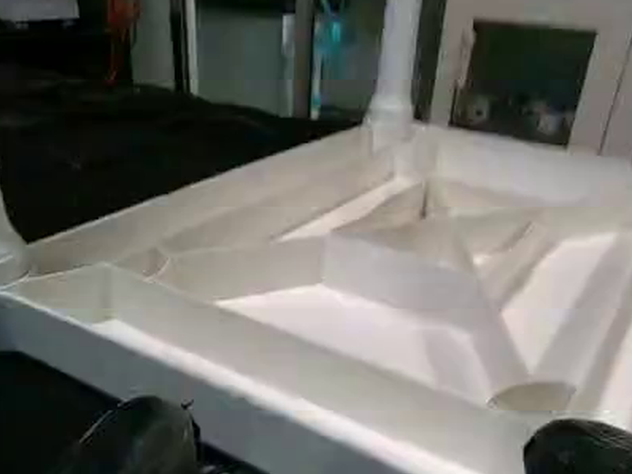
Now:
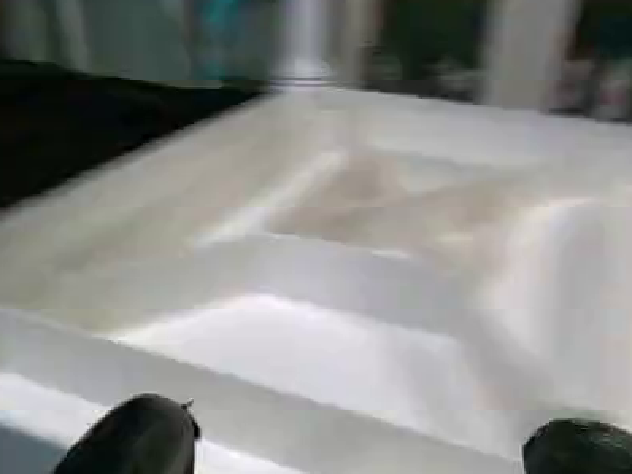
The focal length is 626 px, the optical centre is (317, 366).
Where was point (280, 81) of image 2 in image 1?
[371, 116]
